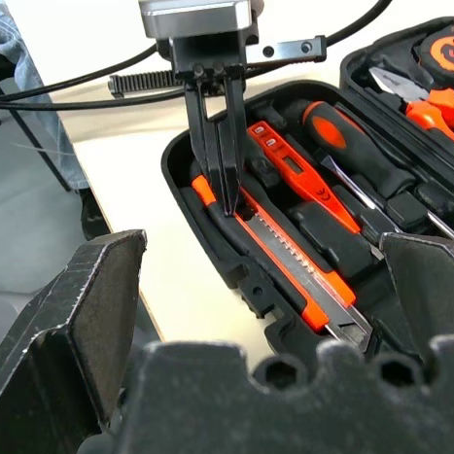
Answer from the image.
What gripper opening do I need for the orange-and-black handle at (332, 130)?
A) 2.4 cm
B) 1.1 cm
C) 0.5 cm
A
